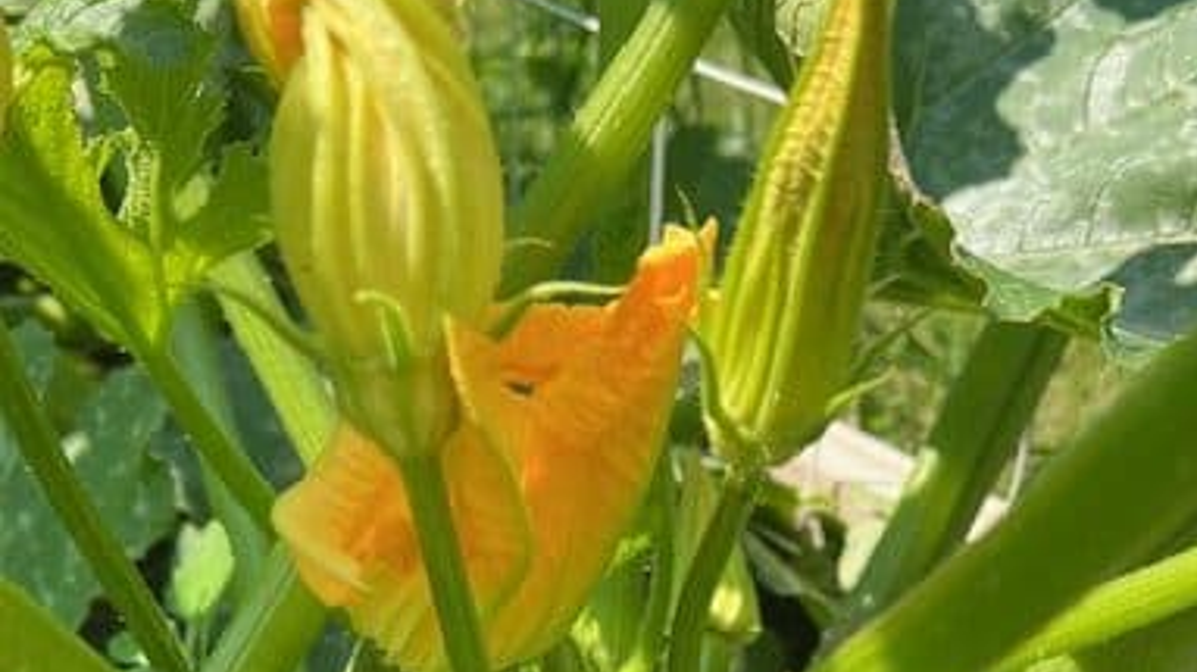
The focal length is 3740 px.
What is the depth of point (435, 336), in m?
0.72
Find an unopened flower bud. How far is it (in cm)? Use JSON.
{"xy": [373, 145], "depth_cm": 69.5}
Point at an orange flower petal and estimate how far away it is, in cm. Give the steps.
Pixel: (579, 429)
Opposite edges: (501, 667), (670, 229)
Apparent size = √((670 − 501)² + (667 − 229)²) = 469 px
Physical size ≈ 10.1 cm
Depth = focal length × physical size / apparent size = 3740 × 10.1 / 469 = 80.5 cm
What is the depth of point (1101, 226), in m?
1.00
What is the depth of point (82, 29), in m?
0.81
